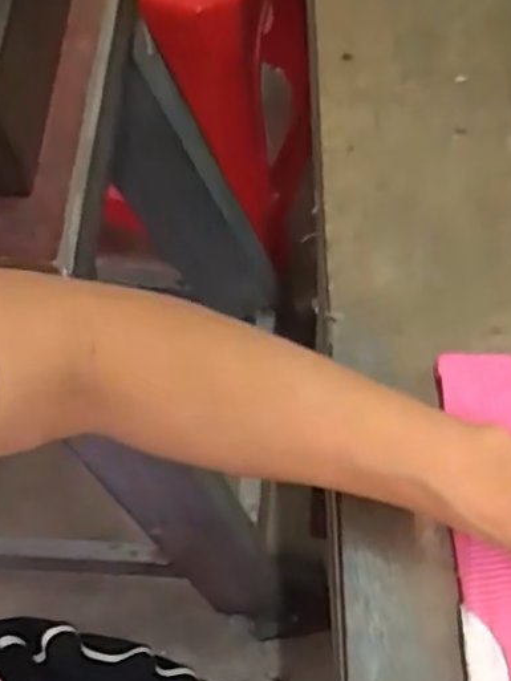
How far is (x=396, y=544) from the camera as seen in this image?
0.40 metres

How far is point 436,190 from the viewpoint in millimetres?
499

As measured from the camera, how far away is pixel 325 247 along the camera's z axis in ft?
1.60

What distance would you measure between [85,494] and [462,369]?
734mm

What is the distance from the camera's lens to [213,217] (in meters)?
1.03

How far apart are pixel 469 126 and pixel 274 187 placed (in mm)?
662

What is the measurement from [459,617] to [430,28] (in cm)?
39.5

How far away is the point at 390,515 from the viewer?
405 mm

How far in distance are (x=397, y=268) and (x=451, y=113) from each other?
4.83 inches

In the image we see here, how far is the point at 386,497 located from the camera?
1.167ft

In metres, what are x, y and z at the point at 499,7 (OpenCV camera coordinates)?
(0.171, -0.220, 0.586)

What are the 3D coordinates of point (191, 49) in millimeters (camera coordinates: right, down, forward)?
(-60, -299, 960)

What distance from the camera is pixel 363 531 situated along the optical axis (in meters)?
0.41

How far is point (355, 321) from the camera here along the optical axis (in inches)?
18.06

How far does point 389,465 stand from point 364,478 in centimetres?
1.6

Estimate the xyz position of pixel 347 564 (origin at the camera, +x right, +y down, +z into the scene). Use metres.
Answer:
(0.047, 0.114, 0.386)

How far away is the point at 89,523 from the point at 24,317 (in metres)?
0.78

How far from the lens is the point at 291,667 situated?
101.9 cm
